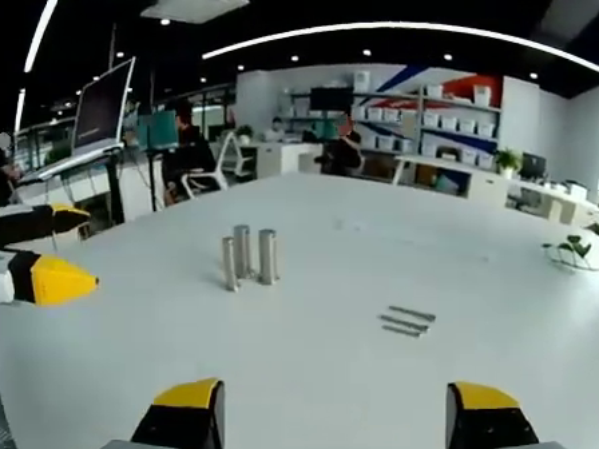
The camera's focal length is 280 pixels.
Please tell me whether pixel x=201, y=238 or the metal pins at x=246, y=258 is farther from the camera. pixel x=201, y=238
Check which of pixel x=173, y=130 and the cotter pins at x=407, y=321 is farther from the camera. pixel x=173, y=130
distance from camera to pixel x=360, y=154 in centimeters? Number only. 488.7
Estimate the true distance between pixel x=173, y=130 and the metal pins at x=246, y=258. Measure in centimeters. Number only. 172.1
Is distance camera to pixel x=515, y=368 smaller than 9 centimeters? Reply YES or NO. NO
